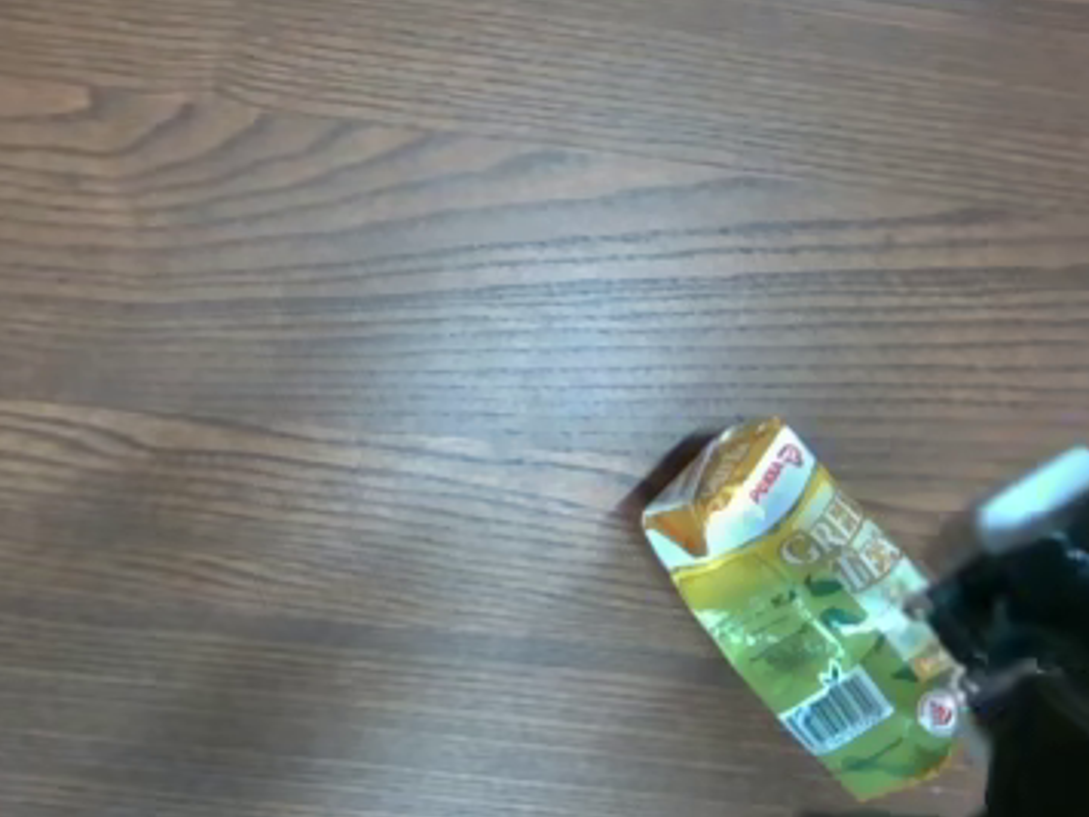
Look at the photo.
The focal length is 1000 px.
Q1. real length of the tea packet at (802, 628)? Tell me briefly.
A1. Approximately 12.5 centimeters.

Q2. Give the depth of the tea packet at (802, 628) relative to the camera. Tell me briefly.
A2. That's 33.1 centimeters.

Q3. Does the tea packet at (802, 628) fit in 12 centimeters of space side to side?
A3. Yes.

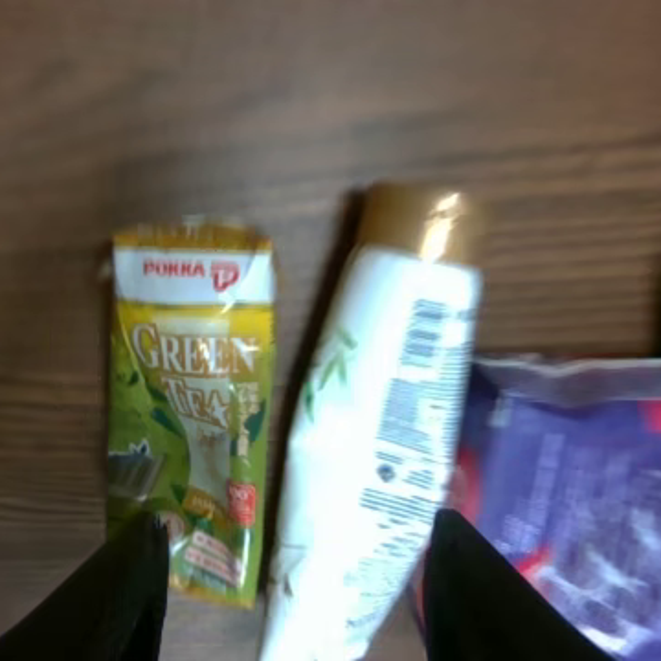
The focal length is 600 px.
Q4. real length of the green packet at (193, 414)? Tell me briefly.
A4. Approximately 12.9 centimeters.

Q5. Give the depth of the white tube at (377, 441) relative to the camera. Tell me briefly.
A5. That's 23.3 centimeters.

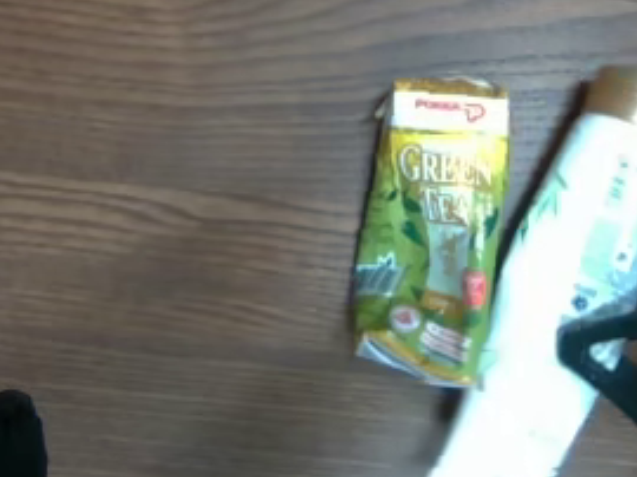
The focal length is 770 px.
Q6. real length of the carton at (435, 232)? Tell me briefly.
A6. Approximately 13.2 centimeters.

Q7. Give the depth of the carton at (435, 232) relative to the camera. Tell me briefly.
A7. That's 33.9 centimeters.

